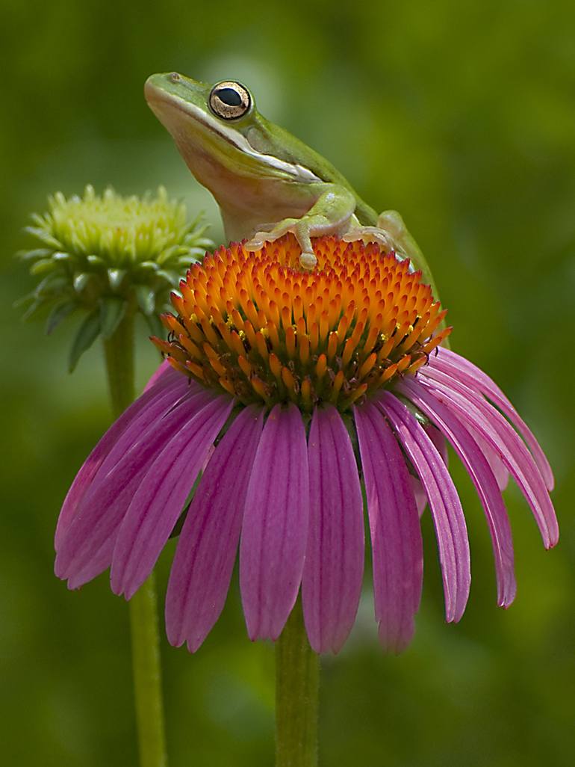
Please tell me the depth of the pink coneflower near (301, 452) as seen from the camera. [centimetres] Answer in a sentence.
The estimated depth of the pink coneflower near (301, 452) from the camera is 17.0 centimetres.
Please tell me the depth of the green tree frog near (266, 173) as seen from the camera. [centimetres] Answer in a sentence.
The estimated depth of the green tree frog near (266, 173) from the camera is 19.9 centimetres.
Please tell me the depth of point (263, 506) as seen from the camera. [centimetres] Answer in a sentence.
The estimated depth of point (263, 506) from the camera is 16.4 centimetres.
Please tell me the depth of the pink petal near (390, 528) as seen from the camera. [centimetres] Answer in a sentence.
The estimated depth of the pink petal near (390, 528) from the camera is 16.7 centimetres.
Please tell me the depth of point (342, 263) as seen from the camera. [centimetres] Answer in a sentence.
The estimated depth of point (342, 263) from the camera is 18.7 centimetres.
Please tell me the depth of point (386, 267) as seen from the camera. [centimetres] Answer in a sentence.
The estimated depth of point (386, 267) from the camera is 18.8 centimetres.
